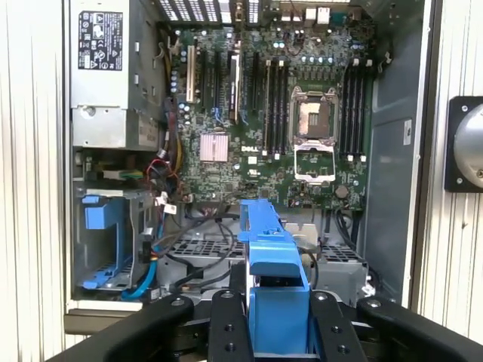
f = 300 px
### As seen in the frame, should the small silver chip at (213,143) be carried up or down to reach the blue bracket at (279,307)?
Down

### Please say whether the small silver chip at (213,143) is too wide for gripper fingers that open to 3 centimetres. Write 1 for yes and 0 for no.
1

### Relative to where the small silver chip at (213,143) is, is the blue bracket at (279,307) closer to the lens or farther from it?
Closer

